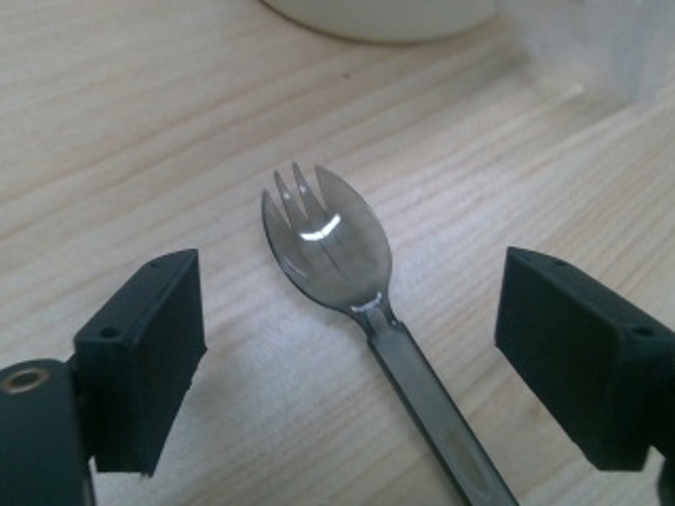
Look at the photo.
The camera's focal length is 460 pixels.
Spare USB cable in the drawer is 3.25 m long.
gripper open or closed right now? open
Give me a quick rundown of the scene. A translucent grey plastic spork lies on a light wood-grain surface, between two black gripper jaws. The bottom of a pale rounded object shows at the top edge, and something clear and plastic-looking is in the top right corner.
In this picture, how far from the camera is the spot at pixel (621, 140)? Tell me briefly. Estimated at 17.0cm.
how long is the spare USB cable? 3.25 m
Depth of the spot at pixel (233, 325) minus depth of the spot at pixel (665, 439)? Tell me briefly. About 5.4cm.
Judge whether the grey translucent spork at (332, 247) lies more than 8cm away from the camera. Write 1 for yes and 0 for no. 1
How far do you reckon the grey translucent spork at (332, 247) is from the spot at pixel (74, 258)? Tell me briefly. 7.5cm or so.
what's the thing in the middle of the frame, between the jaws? a translucent grey spork
